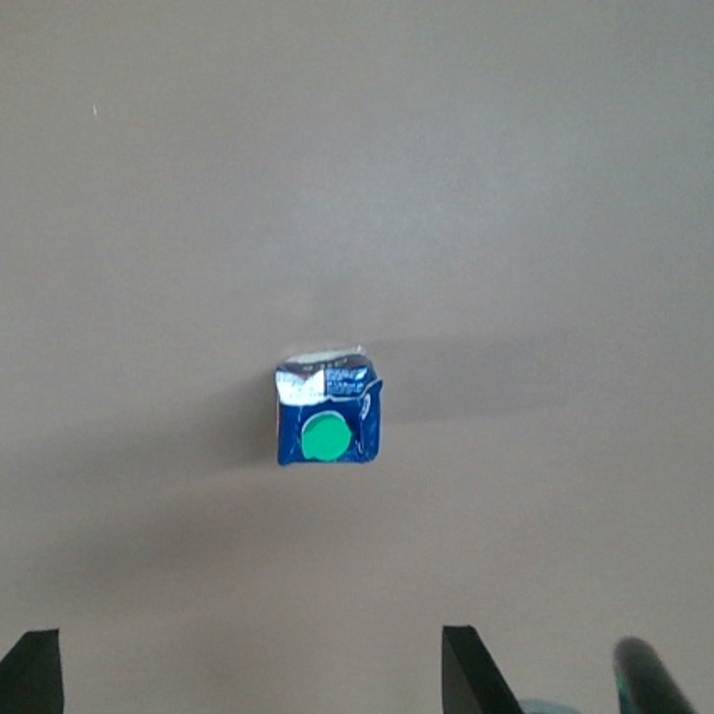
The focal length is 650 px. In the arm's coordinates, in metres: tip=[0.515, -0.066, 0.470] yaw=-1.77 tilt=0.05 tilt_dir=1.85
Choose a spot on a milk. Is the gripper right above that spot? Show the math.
Milk: pixel (327, 419)
Where the gripper would land: (294, 433)
Gap right in the image ≈ 0.022 m
Gap up in the image ≈ 0.011 m
Image right, in the arm's axes = (cos(yaw), sin(yaw)) = (cos(-1.77), sin(-1.77)) = (-0.198, -0.980)
Image up, in the arm's axes = (-sin(yaw), cos(yaw)) = (0.980, -0.198)
Move = gap right × image right + gap up × image up = 0.022 × (-0.198, -0.980) + 0.011 × (0.980, -0.198) = (0.006, -0.024) m
Goal = tip + move = (0.515, -0.066) + (0.006, -0.024) = (0.521, -0.090) m
Length of the move = √(0.006² + (-0.024)²) = 0.025 m
Lined up (within 0.02 m)? 0.025 ≥ 0.02, so no
